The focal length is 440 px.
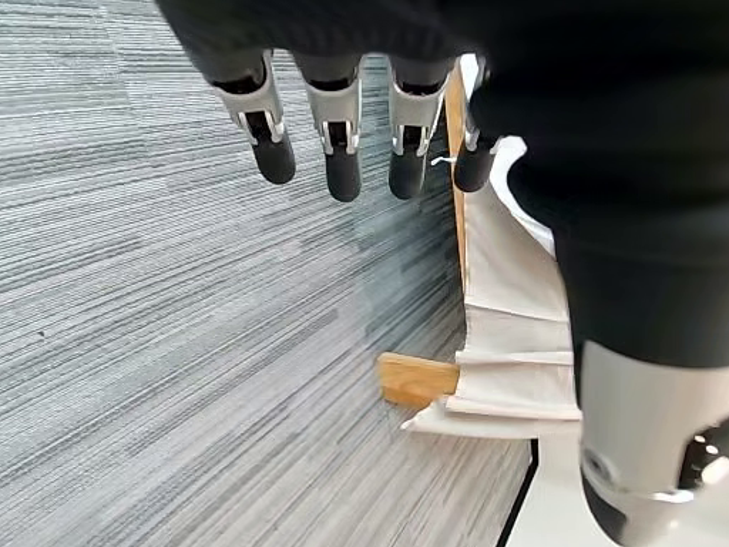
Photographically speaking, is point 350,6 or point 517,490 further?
point 517,490

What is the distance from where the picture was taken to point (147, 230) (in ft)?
2.310

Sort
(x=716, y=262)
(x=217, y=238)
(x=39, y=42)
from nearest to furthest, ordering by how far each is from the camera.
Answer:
1. (x=716, y=262)
2. (x=39, y=42)
3. (x=217, y=238)

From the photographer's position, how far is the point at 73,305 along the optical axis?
0.633 metres

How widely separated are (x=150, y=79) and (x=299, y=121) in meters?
0.286

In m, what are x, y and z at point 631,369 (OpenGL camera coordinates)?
(0.046, -0.017, -0.072)

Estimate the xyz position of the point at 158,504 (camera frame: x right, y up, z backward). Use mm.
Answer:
(-314, -357, -711)

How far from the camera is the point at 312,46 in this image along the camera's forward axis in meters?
0.082

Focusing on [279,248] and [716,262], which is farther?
[279,248]

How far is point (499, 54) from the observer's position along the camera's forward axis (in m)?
0.060

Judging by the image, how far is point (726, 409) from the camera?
7.1 centimetres

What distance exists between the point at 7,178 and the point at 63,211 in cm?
6.5

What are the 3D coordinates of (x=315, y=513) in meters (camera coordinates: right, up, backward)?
(-0.103, -0.514, -0.955)

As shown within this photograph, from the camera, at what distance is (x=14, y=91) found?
587 millimetres

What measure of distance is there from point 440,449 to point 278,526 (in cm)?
62.7

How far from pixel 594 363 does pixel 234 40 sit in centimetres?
8.8

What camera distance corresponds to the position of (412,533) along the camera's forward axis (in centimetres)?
123.3

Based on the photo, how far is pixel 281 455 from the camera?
2.903ft

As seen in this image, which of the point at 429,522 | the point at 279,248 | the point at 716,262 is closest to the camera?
the point at 716,262

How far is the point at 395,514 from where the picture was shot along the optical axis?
1172 millimetres

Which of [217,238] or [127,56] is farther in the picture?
[217,238]

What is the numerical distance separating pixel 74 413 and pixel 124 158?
0.357m

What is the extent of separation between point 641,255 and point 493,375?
91.3 centimetres
